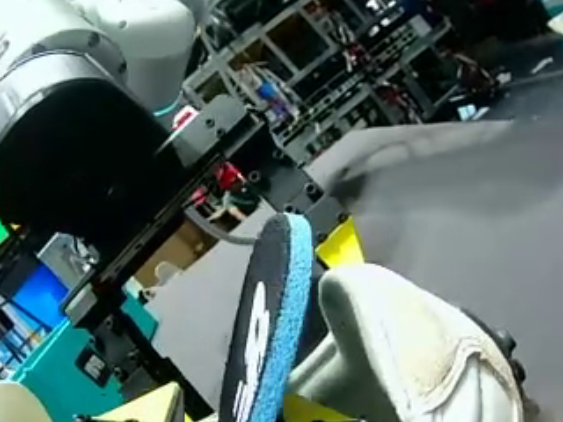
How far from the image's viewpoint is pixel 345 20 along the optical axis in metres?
2.271

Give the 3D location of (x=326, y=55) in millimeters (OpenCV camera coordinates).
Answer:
(298, -987, 2208)

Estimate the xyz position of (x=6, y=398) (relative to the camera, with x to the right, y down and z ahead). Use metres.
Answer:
(-0.098, 0.065, 0.094)

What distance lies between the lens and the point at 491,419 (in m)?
0.071

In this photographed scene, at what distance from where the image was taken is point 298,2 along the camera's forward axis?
2101 millimetres

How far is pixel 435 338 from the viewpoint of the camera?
0.081 meters

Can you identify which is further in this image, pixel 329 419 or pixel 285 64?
pixel 285 64

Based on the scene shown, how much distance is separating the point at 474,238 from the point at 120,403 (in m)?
0.476

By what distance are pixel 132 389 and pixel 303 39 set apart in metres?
2.434

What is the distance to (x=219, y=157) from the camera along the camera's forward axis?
15.7 centimetres

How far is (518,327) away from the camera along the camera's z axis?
0.165 m

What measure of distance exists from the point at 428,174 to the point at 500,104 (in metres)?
2.429

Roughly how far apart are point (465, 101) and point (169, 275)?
271.7cm

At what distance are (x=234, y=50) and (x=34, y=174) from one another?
7.460 ft

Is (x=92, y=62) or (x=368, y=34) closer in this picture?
(x=92, y=62)

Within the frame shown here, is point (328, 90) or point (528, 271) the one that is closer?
point (528, 271)

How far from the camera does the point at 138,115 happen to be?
13.4 cm

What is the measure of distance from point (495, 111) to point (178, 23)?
2.545 meters

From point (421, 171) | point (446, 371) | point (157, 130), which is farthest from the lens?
point (421, 171)

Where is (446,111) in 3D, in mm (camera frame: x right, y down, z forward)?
(1231, -758, 2526)

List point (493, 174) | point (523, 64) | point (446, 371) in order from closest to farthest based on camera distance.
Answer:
point (446, 371) → point (493, 174) → point (523, 64)

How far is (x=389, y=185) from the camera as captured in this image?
465 millimetres

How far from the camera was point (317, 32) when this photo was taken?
2.201 m
